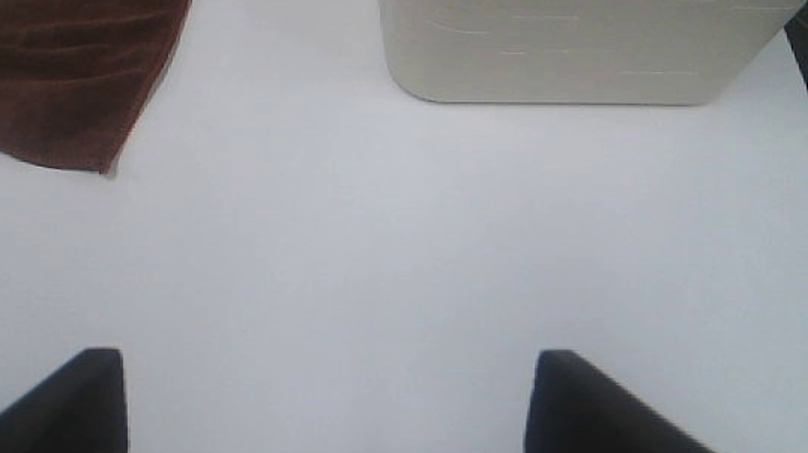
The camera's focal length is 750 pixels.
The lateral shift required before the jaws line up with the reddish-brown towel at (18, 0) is 18 centimeters left.
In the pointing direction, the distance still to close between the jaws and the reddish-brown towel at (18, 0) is 39 centimeters.
